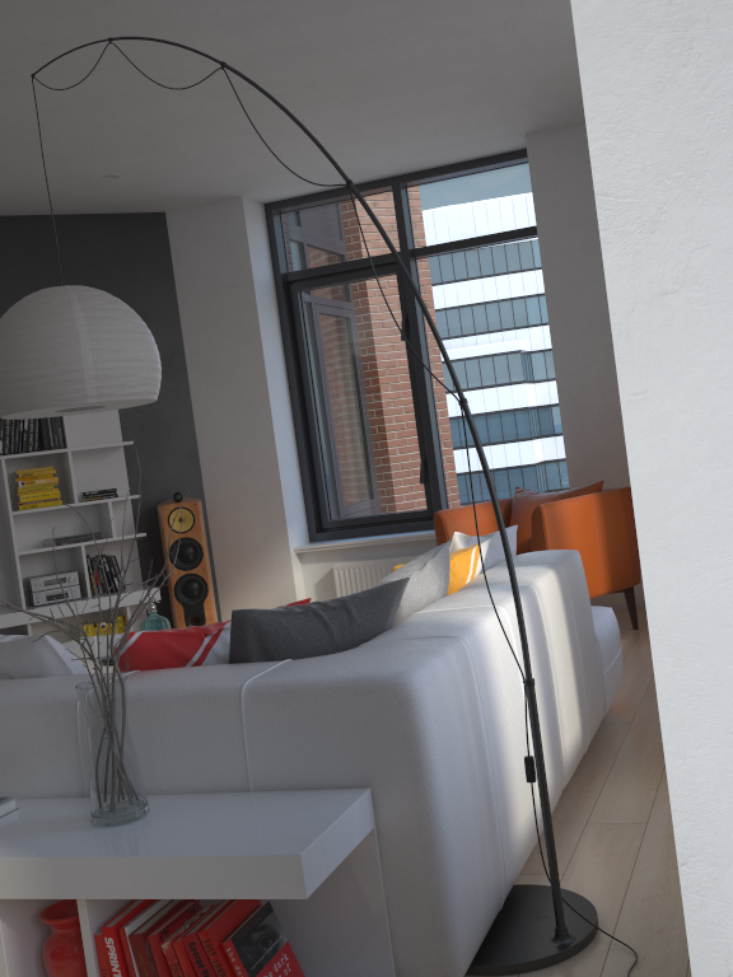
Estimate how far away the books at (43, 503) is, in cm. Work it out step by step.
Edges: (18, 505), (62, 501)
Physical size: about 27.8 cm
Size in pixels = sqrt((62 - 18)^2 + (505 - 501)^2) = 44 px
Focal length: about 1130 px
Depth = focal length * physical size / size in pixels = 1130 * 27.8 / 44 = 714.0 cm
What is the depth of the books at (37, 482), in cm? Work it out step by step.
Edges: (16, 483), (58, 480)
Physical size: about 26.8 cm
Size in pixels = sqrt((58 - 16)^2 + (483 - 480)^2) = 42 px
Depth = focal length * physical size / size in pixels = 1130 * 26.8 / 42 = 721.0 cm
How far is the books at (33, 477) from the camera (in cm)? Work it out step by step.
Edges: (15, 476), (57, 476)
Physical size: about 26.7 cm
Size in pixels = 57 - 15 = 42 px
Depth = focal length * physical size / size in pixels = 1130 * 26.7 / 42 = 718.4 cm
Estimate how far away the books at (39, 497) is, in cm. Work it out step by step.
Edges: (17, 499), (61, 495)
Physical size: about 28.1 cm
Size in pixels = sqrt((61 - 17)^2 + (499 - 495)^2) = 44 px
Depth = focal length * physical size / size in pixels = 1130 * 28.1 / 44 = 721.7 cm
